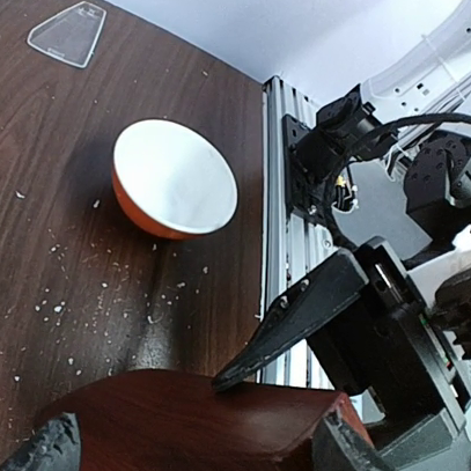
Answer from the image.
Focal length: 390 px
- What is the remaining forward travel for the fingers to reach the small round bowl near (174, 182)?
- 29.6 cm along the approach axis.
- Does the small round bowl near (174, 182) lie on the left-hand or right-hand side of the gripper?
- My answer: left.
